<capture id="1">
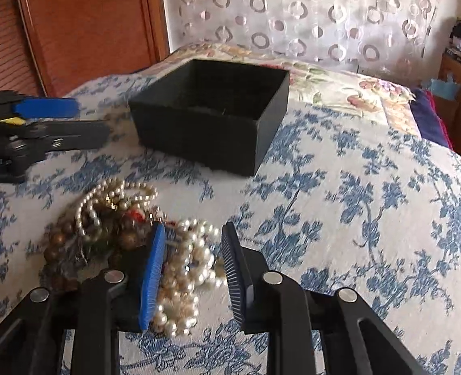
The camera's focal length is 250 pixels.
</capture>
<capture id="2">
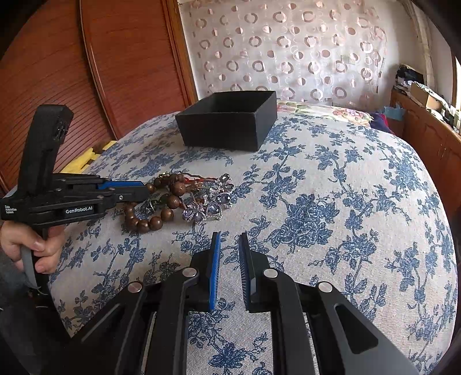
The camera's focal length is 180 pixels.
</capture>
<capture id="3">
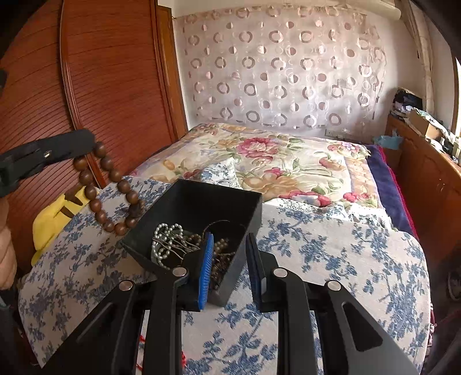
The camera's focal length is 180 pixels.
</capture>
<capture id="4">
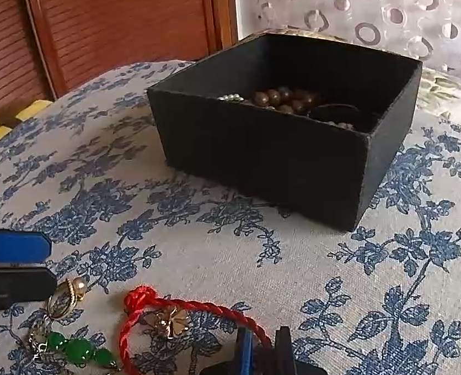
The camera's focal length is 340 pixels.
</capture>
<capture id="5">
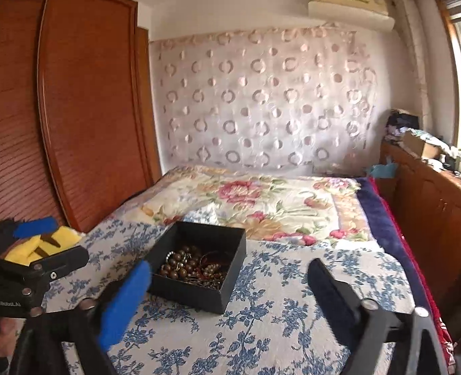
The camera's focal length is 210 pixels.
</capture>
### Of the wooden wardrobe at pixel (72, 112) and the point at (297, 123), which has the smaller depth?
The wooden wardrobe at pixel (72, 112).

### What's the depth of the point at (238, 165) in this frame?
222.6 cm.

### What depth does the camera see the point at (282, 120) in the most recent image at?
192.6 cm.

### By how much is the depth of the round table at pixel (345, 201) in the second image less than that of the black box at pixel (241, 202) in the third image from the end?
6.9 cm.

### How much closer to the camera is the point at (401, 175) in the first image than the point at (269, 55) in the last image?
147.1 cm.

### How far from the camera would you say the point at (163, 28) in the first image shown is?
194.4 cm.

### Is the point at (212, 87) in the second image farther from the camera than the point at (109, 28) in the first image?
Yes.

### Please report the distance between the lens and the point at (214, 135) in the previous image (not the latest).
17.5 cm.

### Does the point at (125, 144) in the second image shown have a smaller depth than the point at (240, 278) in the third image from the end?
No.

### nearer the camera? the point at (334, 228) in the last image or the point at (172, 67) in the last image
The point at (334, 228) in the last image.

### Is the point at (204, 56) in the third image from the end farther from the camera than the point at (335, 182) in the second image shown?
Yes.

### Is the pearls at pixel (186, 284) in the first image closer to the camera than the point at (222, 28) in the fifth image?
Yes.

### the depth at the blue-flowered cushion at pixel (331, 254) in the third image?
19.0 cm.

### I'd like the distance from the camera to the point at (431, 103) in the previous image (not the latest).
87.7 cm.

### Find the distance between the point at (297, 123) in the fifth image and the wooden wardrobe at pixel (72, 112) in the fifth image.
184.6 cm.

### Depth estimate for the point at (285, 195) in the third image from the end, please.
68.5 cm.

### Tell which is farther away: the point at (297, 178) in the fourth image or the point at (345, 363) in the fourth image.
The point at (297, 178) in the fourth image.

